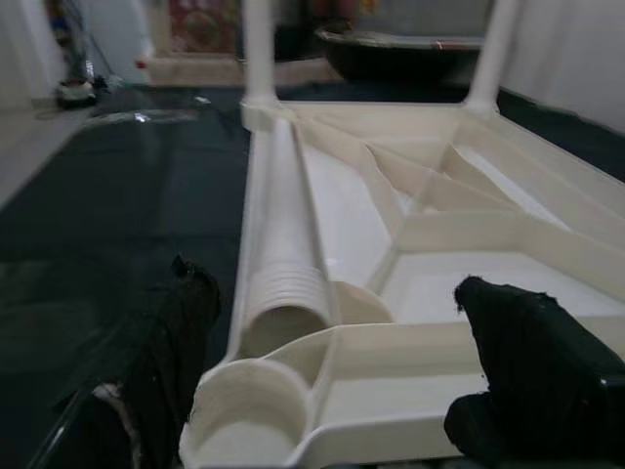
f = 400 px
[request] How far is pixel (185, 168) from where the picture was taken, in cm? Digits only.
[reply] 43.8
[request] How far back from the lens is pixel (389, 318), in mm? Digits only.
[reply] 231
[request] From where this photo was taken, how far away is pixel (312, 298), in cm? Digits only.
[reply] 20.5
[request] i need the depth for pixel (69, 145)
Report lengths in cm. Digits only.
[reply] 48.7
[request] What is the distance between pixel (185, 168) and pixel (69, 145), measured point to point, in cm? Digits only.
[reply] 16.9
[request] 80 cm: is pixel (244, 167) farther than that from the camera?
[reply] No
